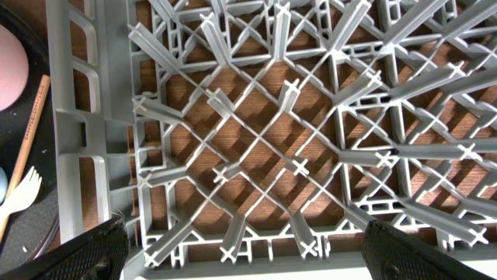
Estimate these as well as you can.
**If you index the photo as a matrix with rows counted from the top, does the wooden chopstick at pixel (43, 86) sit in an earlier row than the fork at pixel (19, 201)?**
yes

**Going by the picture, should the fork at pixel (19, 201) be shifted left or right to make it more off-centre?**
left

